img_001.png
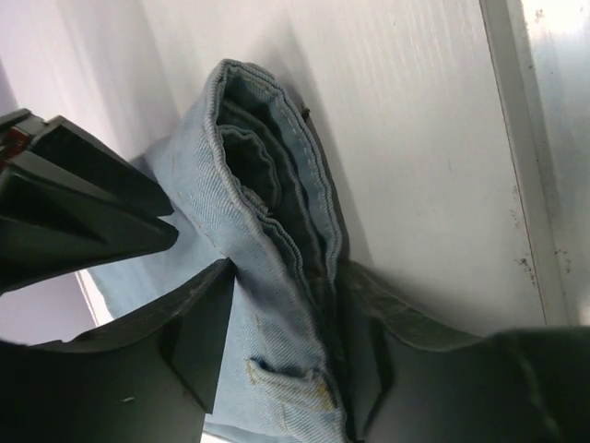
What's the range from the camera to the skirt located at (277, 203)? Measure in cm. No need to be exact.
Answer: about 14 cm
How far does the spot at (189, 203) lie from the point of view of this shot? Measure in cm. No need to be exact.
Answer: about 14 cm
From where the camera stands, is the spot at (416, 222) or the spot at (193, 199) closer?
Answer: the spot at (416, 222)
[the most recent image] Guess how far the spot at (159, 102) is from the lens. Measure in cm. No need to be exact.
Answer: about 22 cm
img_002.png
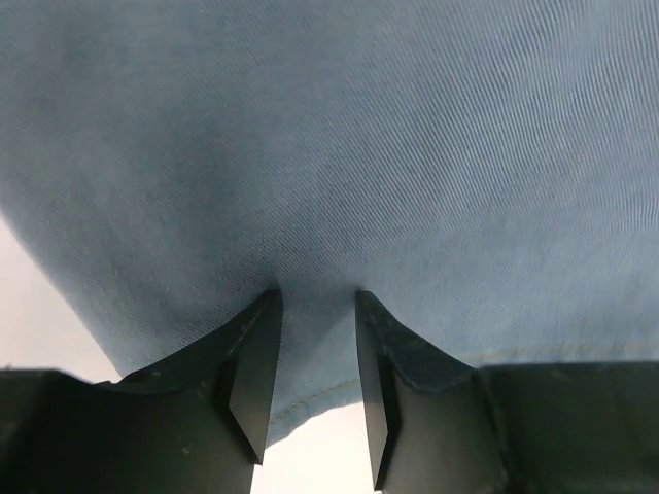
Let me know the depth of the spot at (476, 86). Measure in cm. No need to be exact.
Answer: about 12 cm
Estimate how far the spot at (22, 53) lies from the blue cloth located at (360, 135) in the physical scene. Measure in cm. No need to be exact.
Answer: about 9 cm
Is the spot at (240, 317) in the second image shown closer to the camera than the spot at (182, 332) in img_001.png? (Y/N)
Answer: N
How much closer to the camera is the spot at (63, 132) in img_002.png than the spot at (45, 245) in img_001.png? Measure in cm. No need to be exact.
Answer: 6 cm
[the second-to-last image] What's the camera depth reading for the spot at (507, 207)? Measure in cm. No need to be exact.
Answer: about 10 cm
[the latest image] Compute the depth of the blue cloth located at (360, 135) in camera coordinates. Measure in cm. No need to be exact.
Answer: about 12 cm
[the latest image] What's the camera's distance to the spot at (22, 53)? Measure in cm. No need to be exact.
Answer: about 10 cm
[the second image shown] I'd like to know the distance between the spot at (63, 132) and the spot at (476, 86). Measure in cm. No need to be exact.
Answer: about 12 cm
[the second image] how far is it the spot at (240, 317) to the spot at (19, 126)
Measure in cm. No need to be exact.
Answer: about 8 cm
